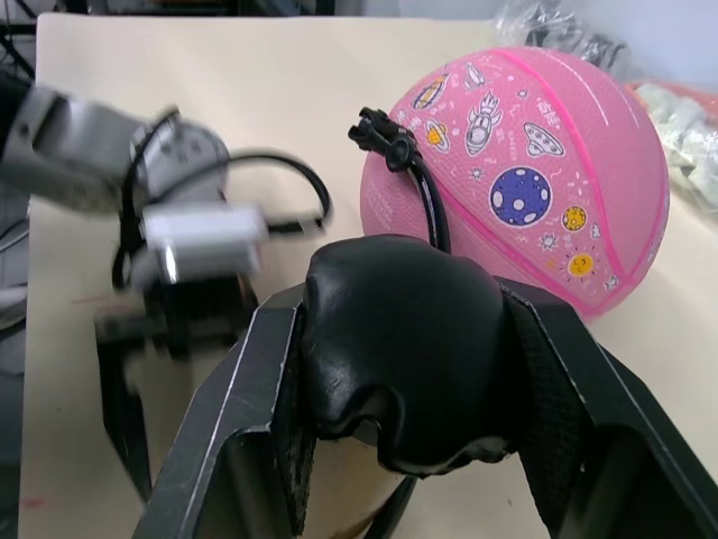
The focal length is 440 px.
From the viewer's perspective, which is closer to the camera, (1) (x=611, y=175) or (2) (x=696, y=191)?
(1) (x=611, y=175)

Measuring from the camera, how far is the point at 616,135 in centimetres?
20.6

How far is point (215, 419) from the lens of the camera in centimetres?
5.9

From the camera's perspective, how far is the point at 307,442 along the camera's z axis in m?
0.071

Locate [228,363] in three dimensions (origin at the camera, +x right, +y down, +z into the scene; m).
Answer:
(-0.020, 0.015, 0.066)

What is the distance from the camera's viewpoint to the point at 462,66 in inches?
9.12

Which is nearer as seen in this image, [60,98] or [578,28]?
[60,98]

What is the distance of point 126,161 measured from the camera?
0.775 ft

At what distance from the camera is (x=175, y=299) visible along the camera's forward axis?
7.42 inches

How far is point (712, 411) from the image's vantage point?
0.291 metres

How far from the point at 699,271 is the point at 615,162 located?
0.921ft

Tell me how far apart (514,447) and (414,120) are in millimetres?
188

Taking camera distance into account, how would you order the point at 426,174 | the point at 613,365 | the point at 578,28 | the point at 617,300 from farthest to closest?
the point at 578,28, the point at 617,300, the point at 426,174, the point at 613,365

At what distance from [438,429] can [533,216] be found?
0.524ft

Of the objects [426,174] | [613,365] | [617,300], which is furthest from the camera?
[617,300]

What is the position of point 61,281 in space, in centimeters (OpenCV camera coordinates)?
(-20.0, 1.0, 29.1)

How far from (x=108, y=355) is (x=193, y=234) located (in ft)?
0.260

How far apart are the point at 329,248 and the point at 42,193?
0.741 ft

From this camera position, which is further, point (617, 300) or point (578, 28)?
point (578, 28)

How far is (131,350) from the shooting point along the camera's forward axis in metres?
0.203

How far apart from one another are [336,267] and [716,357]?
37.7 centimetres

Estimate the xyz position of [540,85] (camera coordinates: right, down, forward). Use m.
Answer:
(0.087, -0.087, 0.209)

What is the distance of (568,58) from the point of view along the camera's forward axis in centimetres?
22.6
